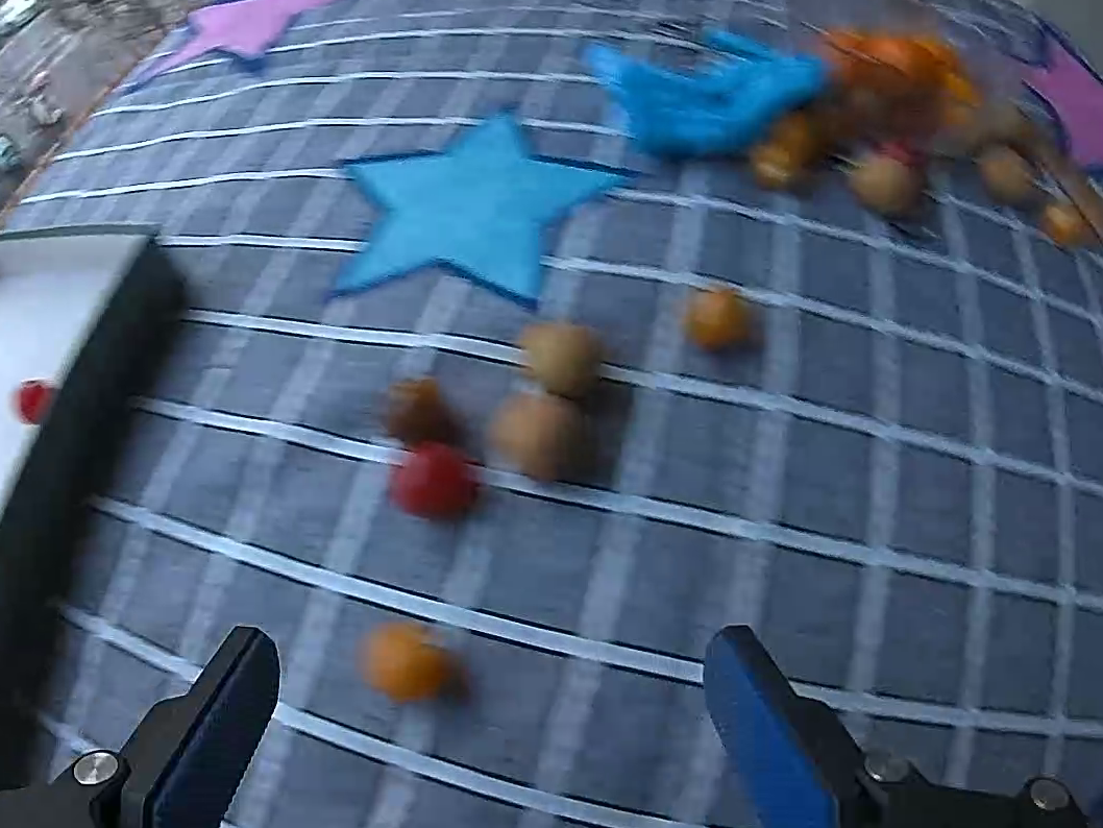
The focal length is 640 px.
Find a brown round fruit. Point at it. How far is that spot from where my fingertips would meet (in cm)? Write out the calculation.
Where the fingertips would meet: pixel (495, 643), depth ≈ 12.9 cm
Brown round fruit: pixel (536, 430), depth ≈ 17.6 cm
Ahead = object depth - fingertip depth = 17.6 - 12.9 = 4.7 cm
Right of the fingertips ≈ 1.2 cm
Down from the fingertips ≈ -4.7 cm
Distance = √(ahead² + right² + down²) = √(4.7² + 1.2² + (-4.7)²) = 6.8 cm
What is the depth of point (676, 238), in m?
0.221
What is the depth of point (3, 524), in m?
0.180
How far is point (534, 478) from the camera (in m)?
0.183
